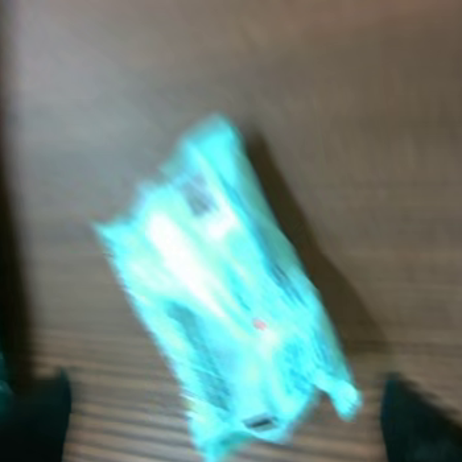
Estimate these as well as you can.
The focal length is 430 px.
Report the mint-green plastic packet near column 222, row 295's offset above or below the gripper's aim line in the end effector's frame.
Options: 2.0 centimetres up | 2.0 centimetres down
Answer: 2.0 centimetres down
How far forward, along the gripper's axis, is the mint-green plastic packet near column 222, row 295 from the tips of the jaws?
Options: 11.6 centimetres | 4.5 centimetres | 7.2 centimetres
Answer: 7.2 centimetres
